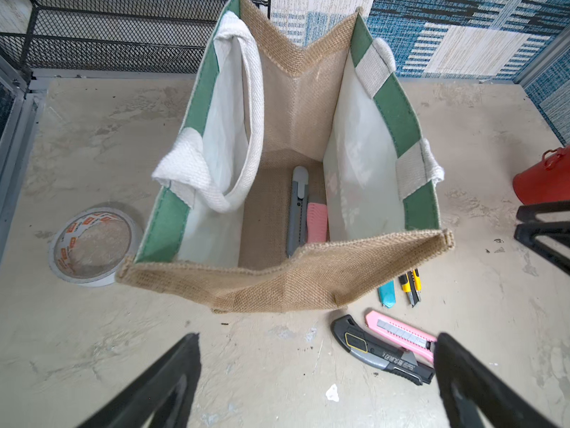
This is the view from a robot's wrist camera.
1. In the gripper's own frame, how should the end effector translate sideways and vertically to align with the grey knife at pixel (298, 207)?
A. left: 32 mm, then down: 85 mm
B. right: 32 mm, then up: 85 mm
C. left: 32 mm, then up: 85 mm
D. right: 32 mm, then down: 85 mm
A
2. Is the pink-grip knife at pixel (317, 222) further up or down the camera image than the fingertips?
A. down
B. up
B
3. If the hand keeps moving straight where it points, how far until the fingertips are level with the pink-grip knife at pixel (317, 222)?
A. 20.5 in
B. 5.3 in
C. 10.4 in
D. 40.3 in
C
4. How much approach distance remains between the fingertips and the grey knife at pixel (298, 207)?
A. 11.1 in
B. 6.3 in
A
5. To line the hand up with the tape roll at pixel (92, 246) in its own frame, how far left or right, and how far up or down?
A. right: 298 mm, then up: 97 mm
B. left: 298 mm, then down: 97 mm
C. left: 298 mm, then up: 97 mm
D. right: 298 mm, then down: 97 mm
B
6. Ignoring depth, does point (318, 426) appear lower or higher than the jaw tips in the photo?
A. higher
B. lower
B
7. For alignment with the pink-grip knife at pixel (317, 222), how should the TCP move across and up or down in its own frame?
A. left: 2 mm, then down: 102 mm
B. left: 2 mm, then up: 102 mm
A
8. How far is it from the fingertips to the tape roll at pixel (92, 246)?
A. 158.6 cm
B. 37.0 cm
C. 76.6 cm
B
